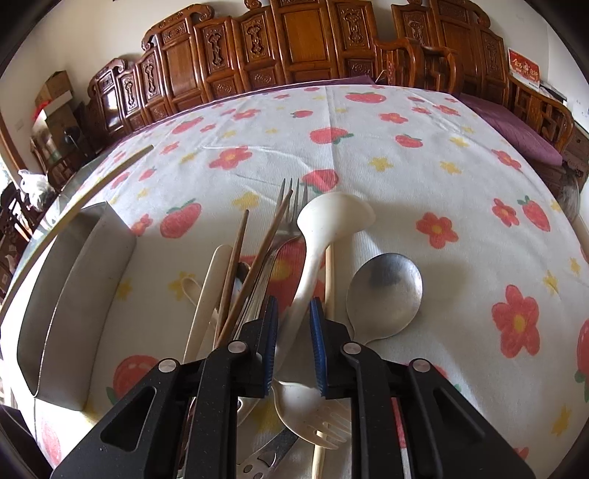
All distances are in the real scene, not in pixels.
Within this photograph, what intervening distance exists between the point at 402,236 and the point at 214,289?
0.134 m

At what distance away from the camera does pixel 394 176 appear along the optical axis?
0.629 feet

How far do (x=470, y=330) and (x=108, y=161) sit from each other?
2.655ft

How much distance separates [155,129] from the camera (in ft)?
1.628

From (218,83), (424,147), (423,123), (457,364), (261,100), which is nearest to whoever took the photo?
(457,364)

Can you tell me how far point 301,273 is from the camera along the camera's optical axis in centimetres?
14.8

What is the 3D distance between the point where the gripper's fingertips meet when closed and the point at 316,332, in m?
0.040

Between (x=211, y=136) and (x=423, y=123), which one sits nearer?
(x=423, y=123)

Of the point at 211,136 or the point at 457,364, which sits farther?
the point at 211,136

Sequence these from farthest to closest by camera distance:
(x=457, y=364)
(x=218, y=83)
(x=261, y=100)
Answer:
(x=218, y=83) > (x=261, y=100) > (x=457, y=364)

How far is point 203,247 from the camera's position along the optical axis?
17.8 cm

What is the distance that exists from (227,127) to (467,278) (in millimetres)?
390

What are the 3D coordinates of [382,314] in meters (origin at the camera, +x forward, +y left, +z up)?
(0.110, -0.047, -0.035)

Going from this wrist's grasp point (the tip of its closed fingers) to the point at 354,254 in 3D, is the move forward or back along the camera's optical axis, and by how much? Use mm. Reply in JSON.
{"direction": "forward", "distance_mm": 20}

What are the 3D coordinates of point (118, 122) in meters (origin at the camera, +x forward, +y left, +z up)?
(1.088, 1.277, 0.920)

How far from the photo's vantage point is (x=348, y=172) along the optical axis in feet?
0.668

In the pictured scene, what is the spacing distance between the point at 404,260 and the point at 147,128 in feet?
4.905

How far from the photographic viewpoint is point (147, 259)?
7.21 inches

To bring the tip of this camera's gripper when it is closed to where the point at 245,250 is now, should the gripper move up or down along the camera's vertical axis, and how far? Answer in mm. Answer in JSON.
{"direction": "up", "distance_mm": 35}

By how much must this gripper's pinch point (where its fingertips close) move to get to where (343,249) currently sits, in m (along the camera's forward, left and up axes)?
(0.024, -0.033, 0.036)

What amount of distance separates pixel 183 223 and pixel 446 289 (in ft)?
0.746

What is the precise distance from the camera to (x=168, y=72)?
879mm

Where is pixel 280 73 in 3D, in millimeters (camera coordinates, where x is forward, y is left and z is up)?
(878, 64, 869)

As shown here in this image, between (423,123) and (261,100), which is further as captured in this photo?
(261,100)

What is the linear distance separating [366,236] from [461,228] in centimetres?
8.4

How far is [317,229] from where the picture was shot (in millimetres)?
135

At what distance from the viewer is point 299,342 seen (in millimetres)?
120
